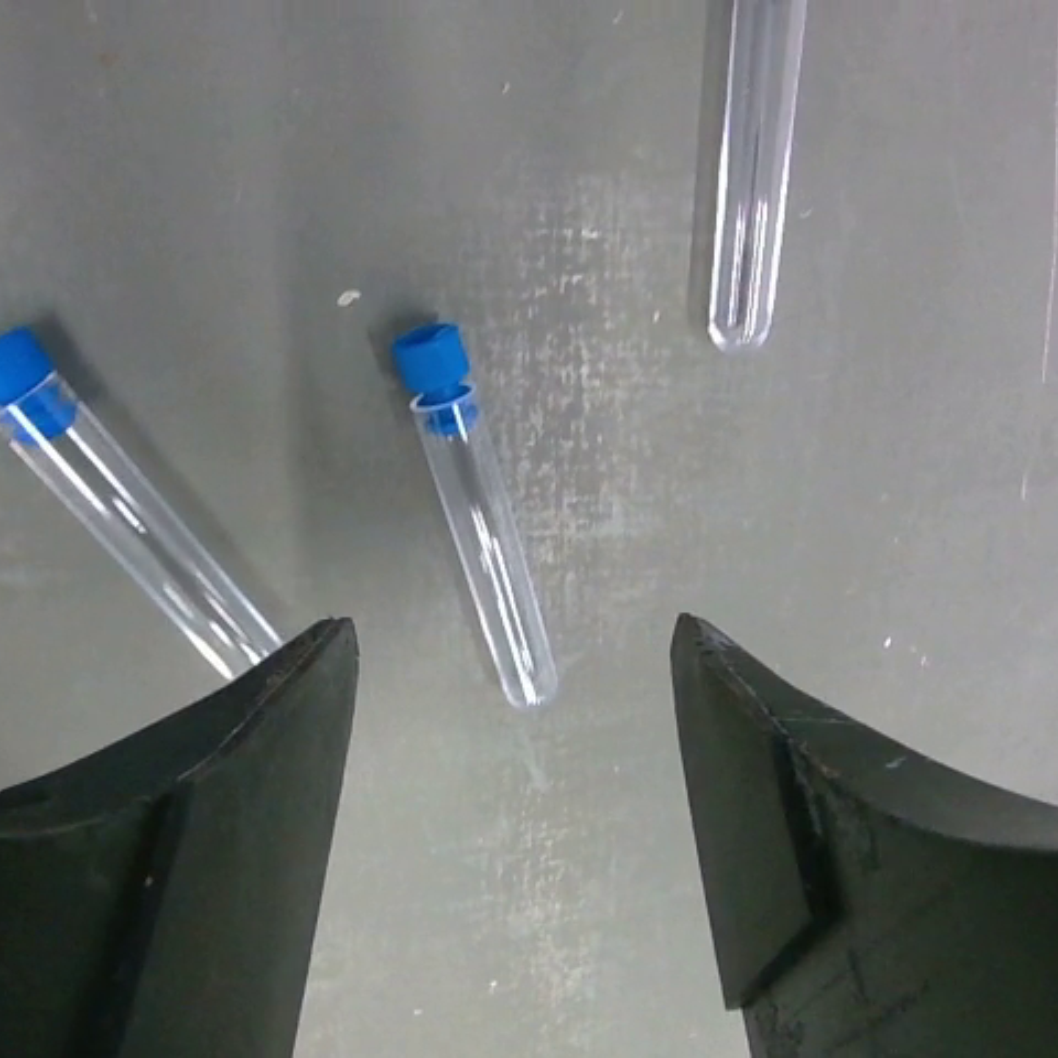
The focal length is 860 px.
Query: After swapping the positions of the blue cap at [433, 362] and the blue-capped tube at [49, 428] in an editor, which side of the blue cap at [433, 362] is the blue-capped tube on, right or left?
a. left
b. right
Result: b.
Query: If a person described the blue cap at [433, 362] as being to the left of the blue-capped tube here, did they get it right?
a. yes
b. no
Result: b.
